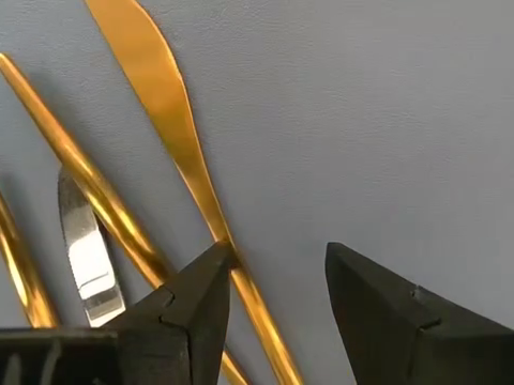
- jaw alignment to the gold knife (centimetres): left by 3.6, then up by 4.8
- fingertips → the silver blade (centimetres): 6.3
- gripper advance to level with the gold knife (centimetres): 0.8
